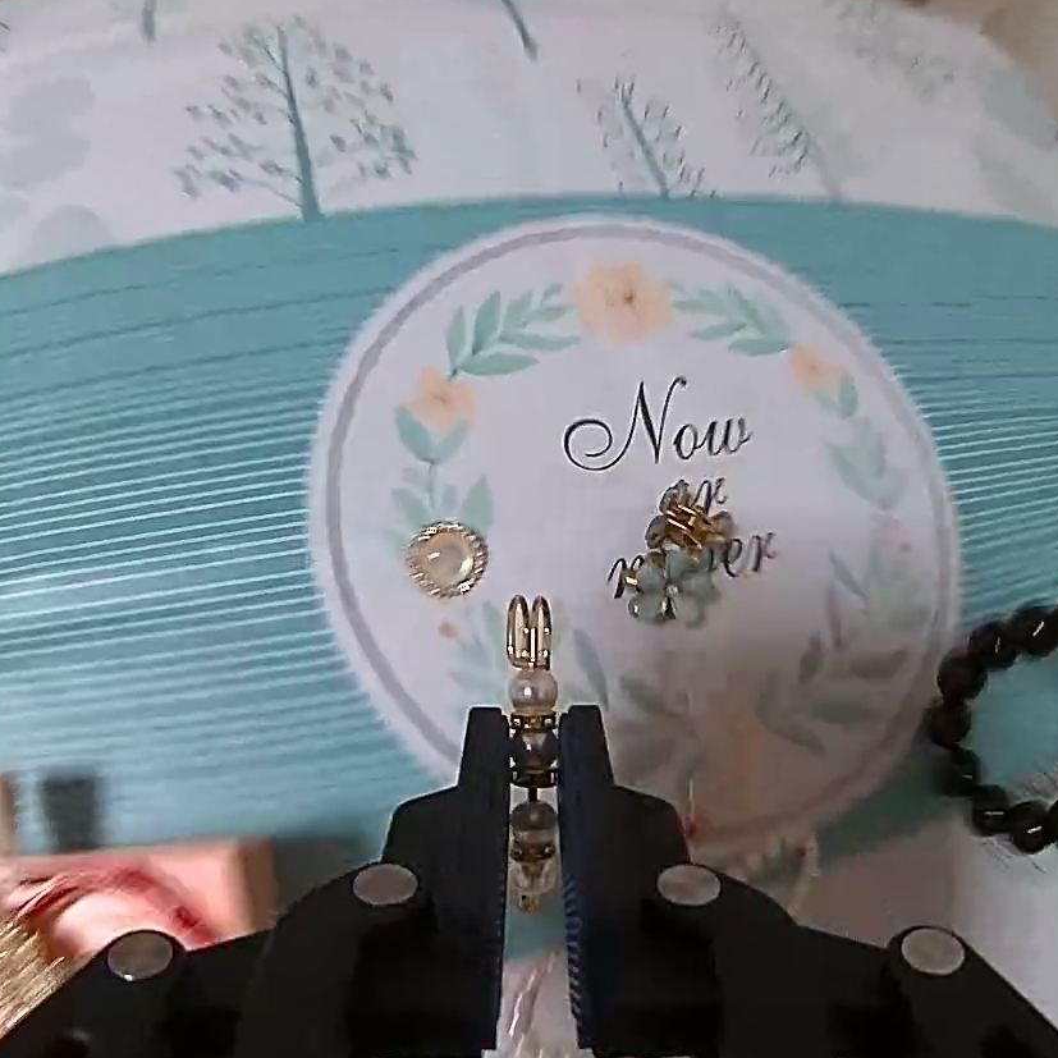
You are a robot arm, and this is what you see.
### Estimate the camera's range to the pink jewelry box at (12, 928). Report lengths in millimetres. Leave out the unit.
148

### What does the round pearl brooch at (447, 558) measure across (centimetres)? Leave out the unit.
2.2

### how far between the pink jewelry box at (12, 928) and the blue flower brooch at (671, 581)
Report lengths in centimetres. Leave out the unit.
20.0

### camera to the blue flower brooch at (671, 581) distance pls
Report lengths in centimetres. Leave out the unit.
21.6

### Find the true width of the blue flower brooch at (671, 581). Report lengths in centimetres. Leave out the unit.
2.3

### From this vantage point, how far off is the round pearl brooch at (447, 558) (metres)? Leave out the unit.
0.209

